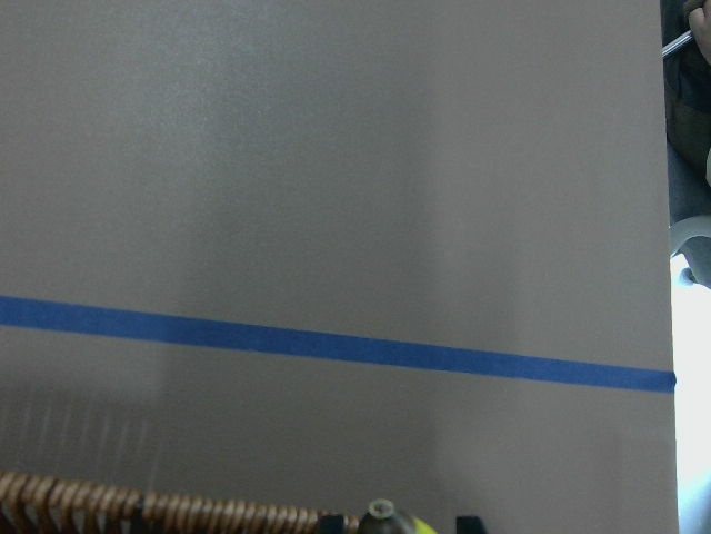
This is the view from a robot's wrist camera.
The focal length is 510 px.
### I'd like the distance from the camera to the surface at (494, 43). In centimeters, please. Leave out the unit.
25.6

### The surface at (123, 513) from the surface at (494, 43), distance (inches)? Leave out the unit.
9.9

